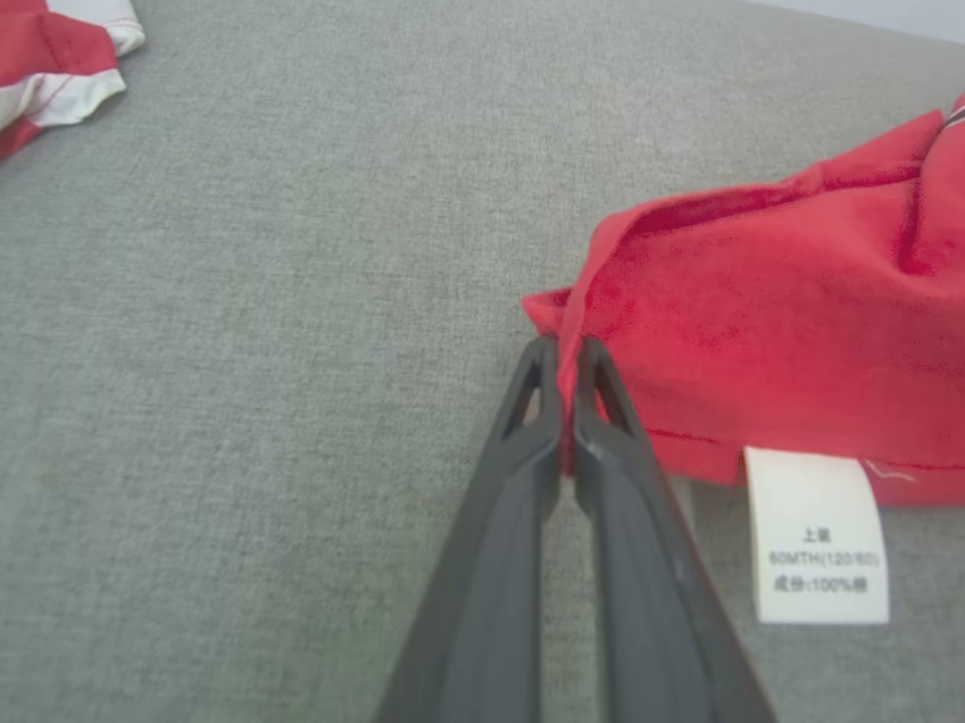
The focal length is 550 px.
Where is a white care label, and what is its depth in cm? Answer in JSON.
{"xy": [820, 562], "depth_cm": 10.7}
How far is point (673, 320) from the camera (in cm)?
13.3
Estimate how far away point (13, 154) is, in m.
0.161
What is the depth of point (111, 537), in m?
0.112
